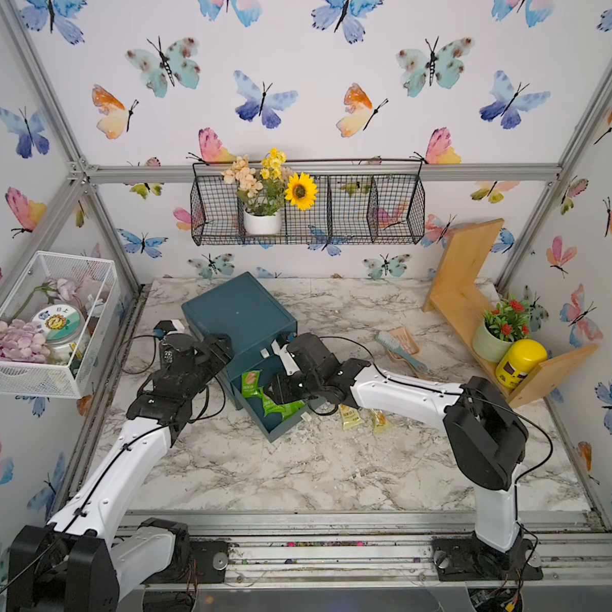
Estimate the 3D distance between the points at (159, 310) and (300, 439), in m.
0.591
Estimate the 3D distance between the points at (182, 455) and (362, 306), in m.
0.652
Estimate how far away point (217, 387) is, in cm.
99.9
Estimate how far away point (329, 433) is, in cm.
92.3
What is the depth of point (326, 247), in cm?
117.3
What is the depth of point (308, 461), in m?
0.882
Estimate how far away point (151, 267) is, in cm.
121.6
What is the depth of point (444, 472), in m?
0.867
